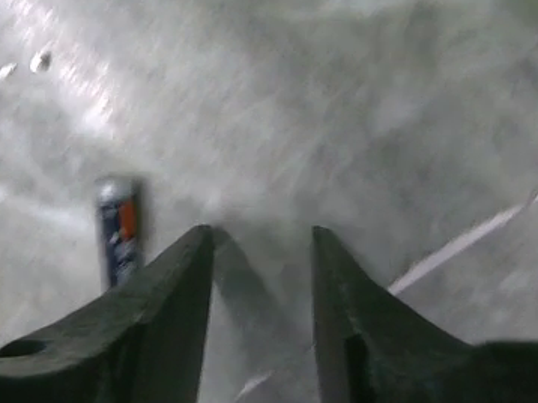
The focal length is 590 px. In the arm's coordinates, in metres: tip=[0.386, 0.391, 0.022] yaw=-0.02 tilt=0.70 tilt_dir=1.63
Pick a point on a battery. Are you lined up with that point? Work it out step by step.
Battery: at (116, 193)
Going straight down, the gripper lands at: (260, 238)
Gap right in the picture ≈ -0.036 m
Gap up in the picture ≈ 0.012 m
Picture right, in the arm's axes = (cos(yaw), sin(yaw)) = (cos(-0.02), sin(-0.02)) = (1.000, -0.020)
Picture up, in the arm's axes = (-sin(yaw), cos(yaw)) = (0.020, 1.000)
Move = gap right · picture right + gap up · picture up = -0.036 · (1.000, -0.020) + 0.012 · (0.020, 1.000) = (-0.036, 0.013) m
New position = tip + move = (0.386, 0.391) + (-0.036, 0.013) = (0.350, 0.404) m
Distance to move = √((-0.036)² + 0.013²) = 0.038 m
Lined up (within 0.02 m)? 0.038 ≥ 0.02, so no
